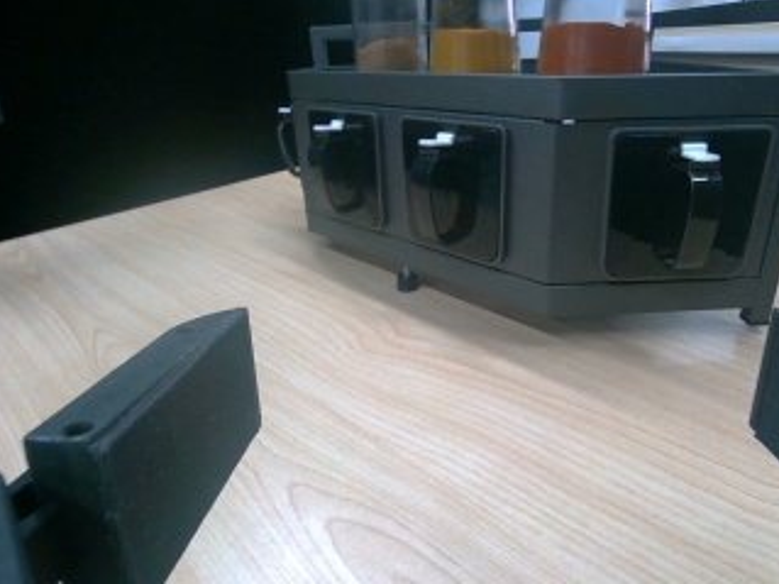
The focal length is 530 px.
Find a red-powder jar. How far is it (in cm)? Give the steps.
Pixel: (597, 28)
Endpoints: (543, 36), (650, 36)
Span in the image = 650 − 543 = 107 px
Real span ≈ 6.9 cm
Depth = focal length × real span ÷ span in the image = 530 × 6.9 ÷ 107 = 34.2 cm
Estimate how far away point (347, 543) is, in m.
0.22
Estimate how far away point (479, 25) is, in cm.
38.9
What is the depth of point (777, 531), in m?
0.22
